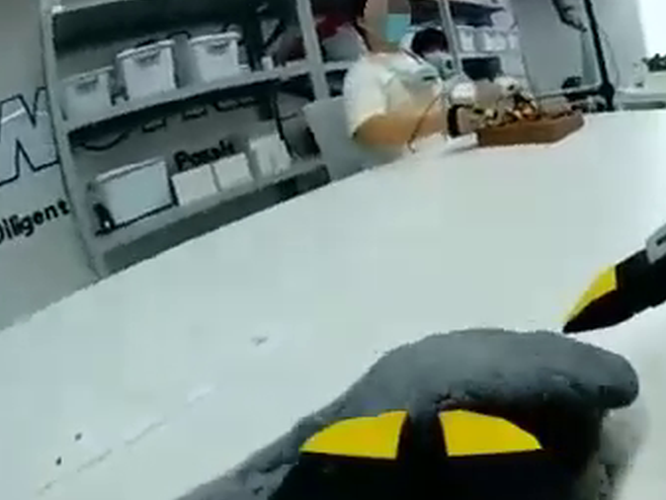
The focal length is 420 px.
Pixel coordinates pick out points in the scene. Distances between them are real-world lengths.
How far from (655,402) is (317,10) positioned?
3294 mm

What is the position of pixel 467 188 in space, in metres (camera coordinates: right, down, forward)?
(0.239, -0.110, 0.715)

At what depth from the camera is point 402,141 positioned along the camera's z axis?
1.321m

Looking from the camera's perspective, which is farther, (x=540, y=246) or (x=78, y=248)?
(x=78, y=248)

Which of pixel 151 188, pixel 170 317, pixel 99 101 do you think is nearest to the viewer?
pixel 170 317

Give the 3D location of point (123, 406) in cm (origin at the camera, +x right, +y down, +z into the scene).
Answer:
(-19.5, 13.9, 32.5)

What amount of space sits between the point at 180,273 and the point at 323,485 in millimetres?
662

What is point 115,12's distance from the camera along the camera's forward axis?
1.724 m

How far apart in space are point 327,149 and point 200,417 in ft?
4.927

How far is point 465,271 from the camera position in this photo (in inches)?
15.82

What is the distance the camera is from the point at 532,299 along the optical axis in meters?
0.316

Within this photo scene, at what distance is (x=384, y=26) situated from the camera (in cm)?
140.5

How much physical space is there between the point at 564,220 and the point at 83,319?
0.718m

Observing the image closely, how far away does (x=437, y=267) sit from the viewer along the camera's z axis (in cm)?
43.4

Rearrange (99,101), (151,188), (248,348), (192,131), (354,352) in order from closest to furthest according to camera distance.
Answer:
1. (354,352)
2. (248,348)
3. (99,101)
4. (151,188)
5. (192,131)

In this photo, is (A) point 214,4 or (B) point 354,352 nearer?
(B) point 354,352

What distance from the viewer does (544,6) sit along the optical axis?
4.473 m

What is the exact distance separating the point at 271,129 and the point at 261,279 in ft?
8.364

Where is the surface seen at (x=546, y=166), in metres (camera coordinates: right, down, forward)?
(0.416, -0.163, 0.734)

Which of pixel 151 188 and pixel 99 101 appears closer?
pixel 99 101

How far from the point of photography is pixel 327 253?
575 mm

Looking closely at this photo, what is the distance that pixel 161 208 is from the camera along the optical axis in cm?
211.3

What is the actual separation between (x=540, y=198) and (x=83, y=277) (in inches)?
95.48
